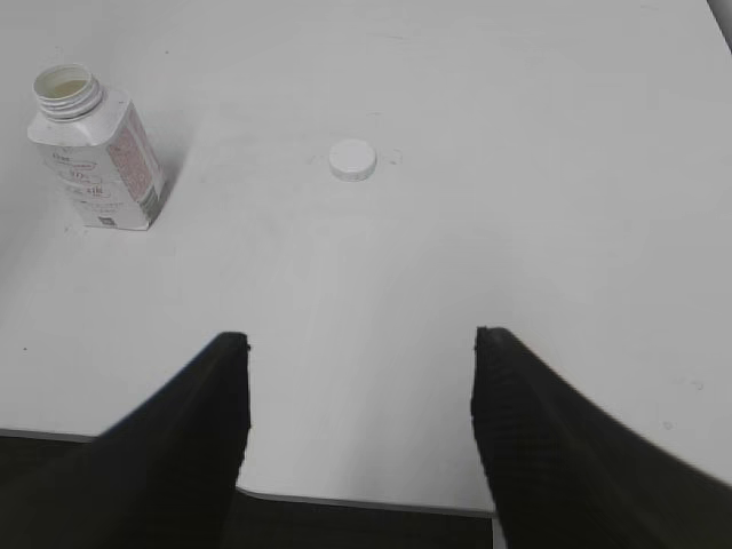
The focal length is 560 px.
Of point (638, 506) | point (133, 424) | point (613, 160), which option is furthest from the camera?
point (613, 160)

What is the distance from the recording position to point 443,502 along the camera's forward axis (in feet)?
1.056

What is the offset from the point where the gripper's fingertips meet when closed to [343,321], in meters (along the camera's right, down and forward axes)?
(-0.016, 0.022, 0.269)

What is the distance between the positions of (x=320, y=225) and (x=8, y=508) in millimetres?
380

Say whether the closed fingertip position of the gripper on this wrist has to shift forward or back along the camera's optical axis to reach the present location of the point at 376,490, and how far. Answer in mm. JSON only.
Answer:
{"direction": "forward", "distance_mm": 205}

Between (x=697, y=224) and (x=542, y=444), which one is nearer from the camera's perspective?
(x=542, y=444)

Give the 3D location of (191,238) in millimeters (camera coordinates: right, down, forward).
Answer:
(-137, -12, 436)

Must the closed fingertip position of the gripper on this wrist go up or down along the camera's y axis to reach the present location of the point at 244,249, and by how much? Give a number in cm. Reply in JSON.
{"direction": "up", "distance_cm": 2.8}

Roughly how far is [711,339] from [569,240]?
0.113 metres

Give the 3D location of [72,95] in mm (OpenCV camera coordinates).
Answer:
(-184, -98, 351)

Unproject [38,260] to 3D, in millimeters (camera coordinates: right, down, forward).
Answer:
(-249, 5, 427)

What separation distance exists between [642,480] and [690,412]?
33.2 centimetres

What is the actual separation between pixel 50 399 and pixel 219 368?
0.325m

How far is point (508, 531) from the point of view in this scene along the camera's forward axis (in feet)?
0.330

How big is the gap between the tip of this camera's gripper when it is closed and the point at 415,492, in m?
0.234

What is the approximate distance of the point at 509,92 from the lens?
524 mm

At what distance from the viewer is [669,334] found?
37.8 cm

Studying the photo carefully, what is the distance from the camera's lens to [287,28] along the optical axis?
1.940ft

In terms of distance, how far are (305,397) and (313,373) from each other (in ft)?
0.055

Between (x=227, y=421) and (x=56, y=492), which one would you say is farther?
(x=227, y=421)

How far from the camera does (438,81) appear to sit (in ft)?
1.757

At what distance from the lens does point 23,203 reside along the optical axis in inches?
18.12

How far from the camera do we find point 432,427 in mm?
347

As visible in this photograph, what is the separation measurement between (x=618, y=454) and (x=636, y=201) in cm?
41.7

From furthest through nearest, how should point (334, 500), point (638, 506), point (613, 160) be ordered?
point (613, 160) → point (334, 500) → point (638, 506)

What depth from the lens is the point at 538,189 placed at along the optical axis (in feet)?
1.494

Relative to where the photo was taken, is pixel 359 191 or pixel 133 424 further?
pixel 359 191
